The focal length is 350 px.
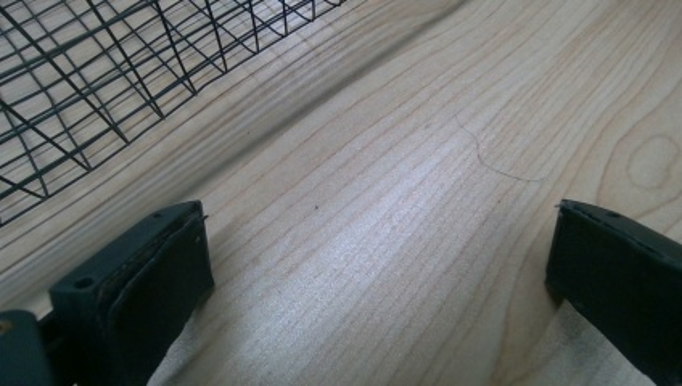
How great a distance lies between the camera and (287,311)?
9.3cm

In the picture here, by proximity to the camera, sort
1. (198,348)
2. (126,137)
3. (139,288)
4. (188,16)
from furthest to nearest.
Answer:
(188,16) → (126,137) → (198,348) → (139,288)

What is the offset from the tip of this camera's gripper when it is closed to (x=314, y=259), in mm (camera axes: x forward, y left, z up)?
(-14, 17, -11)

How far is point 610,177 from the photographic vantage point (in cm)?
11.0

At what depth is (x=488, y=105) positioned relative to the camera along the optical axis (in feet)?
0.406

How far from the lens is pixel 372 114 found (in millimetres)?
122

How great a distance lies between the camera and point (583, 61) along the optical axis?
0.133 metres

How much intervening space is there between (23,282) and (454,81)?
0.150 meters

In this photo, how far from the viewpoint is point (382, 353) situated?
88 mm

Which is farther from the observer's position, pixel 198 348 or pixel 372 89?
pixel 372 89

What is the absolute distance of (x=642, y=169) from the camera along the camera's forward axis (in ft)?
0.364

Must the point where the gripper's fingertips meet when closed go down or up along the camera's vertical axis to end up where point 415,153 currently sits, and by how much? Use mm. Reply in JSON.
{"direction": "up", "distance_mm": 21}

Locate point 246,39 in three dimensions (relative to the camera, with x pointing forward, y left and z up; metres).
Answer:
(0.138, 0.038, 0.061)

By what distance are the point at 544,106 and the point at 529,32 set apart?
3.9 centimetres

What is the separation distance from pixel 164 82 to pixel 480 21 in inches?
5.02

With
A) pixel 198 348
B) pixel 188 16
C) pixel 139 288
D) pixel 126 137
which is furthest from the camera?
pixel 188 16

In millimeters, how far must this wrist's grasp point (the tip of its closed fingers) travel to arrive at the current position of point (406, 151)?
24

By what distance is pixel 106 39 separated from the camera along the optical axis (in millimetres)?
142

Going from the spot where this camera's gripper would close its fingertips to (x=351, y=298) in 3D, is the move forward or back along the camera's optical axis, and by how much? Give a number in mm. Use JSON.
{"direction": "back", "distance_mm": 19}

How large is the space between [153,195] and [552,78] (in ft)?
0.478

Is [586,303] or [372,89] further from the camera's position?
[372,89]

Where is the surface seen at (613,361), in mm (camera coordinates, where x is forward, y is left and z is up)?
(86, -68, -42)

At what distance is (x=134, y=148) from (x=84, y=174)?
17 mm

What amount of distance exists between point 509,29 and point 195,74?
0.126 meters

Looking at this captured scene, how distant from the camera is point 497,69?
131 mm

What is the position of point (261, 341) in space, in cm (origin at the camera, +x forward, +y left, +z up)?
(9.0, 2.1, -3.8)
